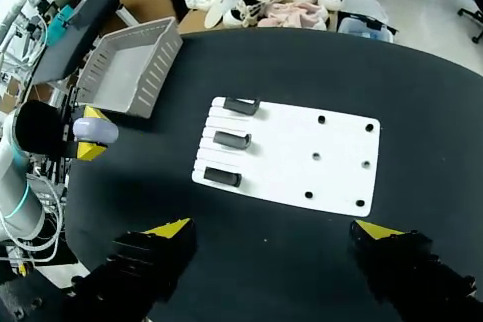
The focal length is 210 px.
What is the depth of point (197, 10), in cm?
82.6
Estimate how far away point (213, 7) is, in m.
0.764
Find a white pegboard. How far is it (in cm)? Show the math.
Position in the image: (299, 154)
Opposite edges: (279, 202), (295, 106)
Size in the image = √((295 − 279)² + (202 − 106)²) = 97 px
Actual size ≈ 16.0 cm
Distance from the camera = focal length × actual size ÷ size in the image = 210 × 16.0 ÷ 97 = 34.6 cm
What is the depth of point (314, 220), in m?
0.307
